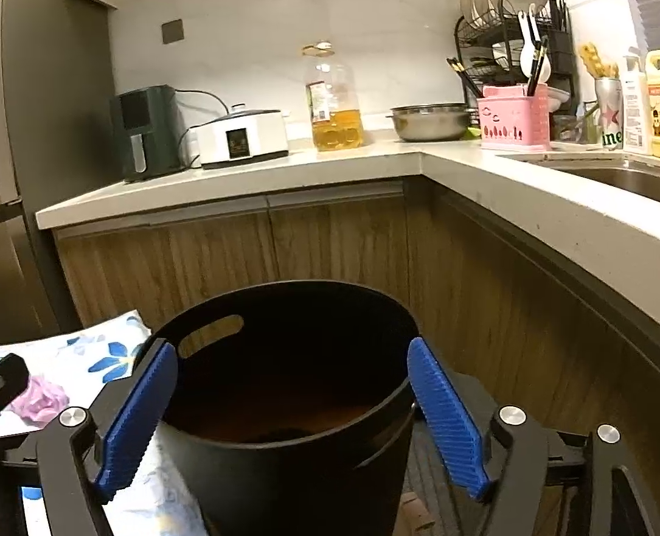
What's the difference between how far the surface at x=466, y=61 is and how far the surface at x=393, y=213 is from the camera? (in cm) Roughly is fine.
34 centimetres
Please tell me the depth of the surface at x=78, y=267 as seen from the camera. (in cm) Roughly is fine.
83 centimetres
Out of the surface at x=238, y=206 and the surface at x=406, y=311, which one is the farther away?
the surface at x=238, y=206
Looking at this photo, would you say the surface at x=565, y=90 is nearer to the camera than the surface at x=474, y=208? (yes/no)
no
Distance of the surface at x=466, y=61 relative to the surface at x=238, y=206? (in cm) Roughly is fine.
100 centimetres
